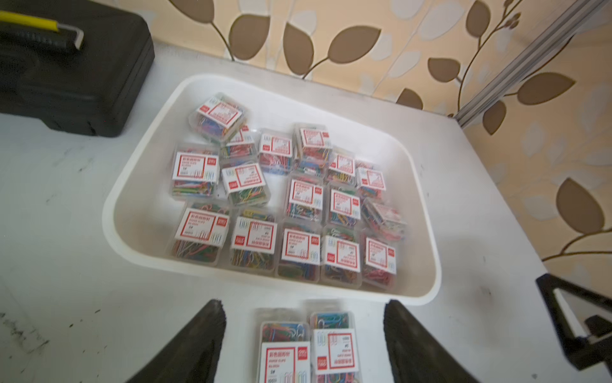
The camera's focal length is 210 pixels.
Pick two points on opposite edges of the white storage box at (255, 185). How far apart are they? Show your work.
Real span ≈ 35.3 cm
Edge pixels: (128, 160), (428, 220)
Apparent span = sqrt((428 - 128)^2 + (220 - 160)^2) = 306 px
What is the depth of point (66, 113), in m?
0.235
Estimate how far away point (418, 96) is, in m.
0.597
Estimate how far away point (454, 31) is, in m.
0.466
